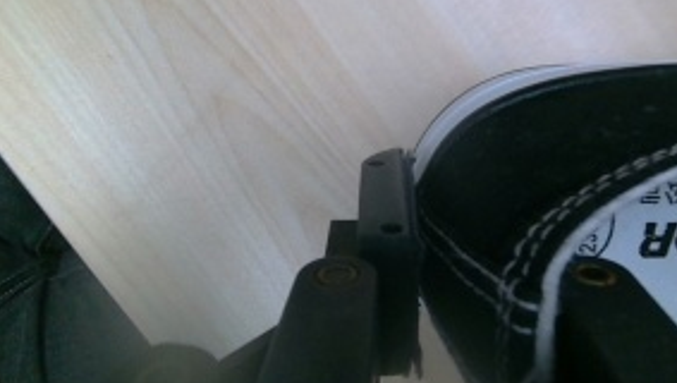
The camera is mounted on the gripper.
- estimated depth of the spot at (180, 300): 7.1 in
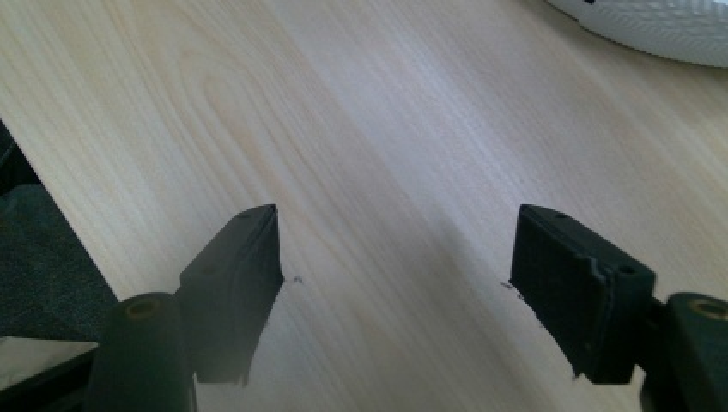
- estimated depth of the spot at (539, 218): 3.5 in
